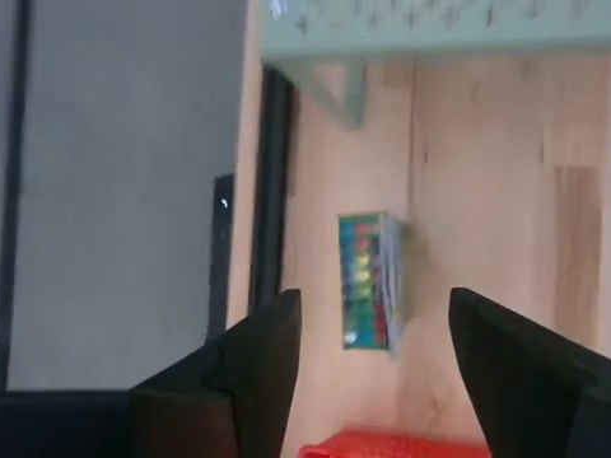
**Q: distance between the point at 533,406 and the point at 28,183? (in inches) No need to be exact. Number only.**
70

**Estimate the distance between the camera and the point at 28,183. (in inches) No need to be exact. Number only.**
60

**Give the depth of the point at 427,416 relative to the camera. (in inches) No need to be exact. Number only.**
11

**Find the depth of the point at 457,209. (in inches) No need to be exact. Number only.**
11

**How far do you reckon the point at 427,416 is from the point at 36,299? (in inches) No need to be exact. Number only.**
62

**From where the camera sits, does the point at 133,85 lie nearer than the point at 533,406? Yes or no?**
No

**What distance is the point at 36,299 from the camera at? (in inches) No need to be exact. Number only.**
59

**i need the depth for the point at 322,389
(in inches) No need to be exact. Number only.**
12

